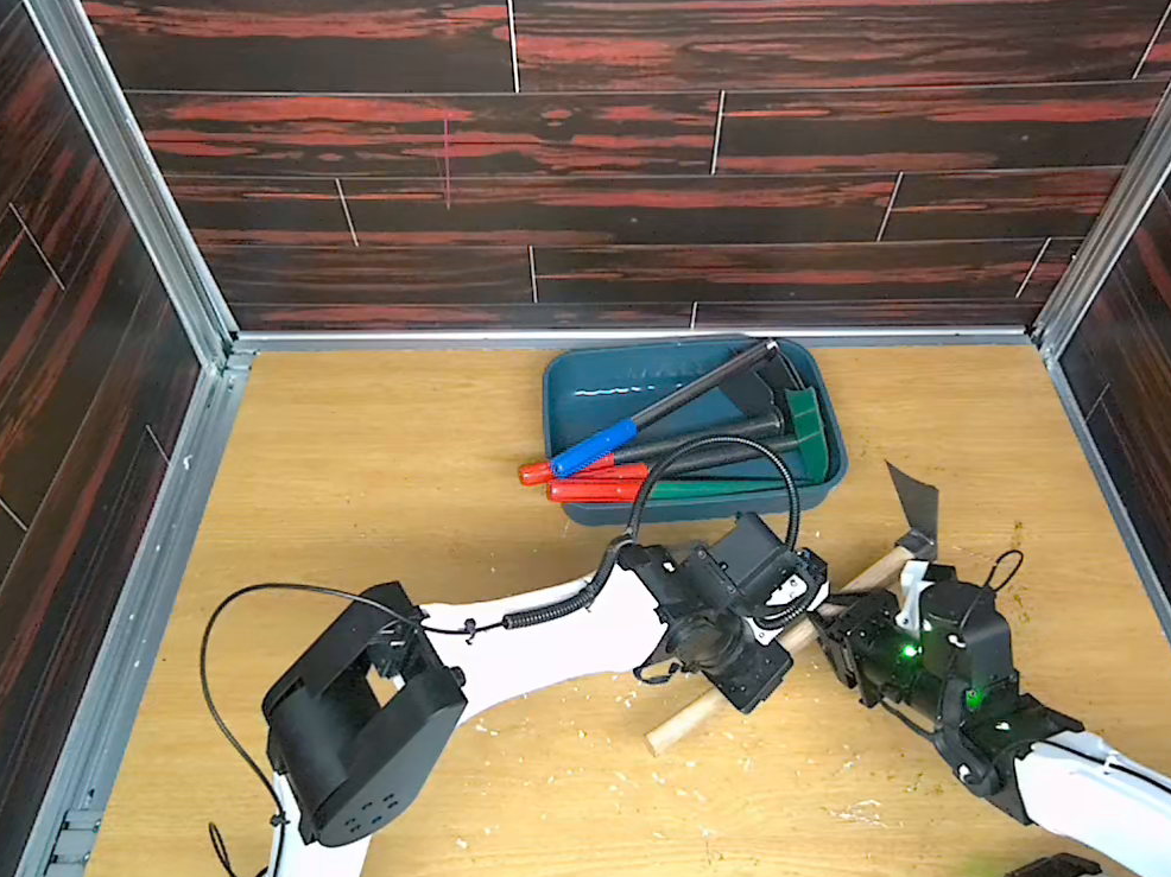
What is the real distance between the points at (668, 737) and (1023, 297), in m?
0.837
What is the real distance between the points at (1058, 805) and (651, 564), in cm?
31.8
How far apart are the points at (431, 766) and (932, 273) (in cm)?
97.5
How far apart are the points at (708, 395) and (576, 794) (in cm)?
47.6
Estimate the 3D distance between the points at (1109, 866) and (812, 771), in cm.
32.9
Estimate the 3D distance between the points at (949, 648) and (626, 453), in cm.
42.6
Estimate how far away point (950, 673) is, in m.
0.688
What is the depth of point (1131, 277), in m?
1.094
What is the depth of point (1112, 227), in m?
1.082
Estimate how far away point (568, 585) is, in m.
0.586
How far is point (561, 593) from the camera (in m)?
0.572
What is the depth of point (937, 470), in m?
1.092
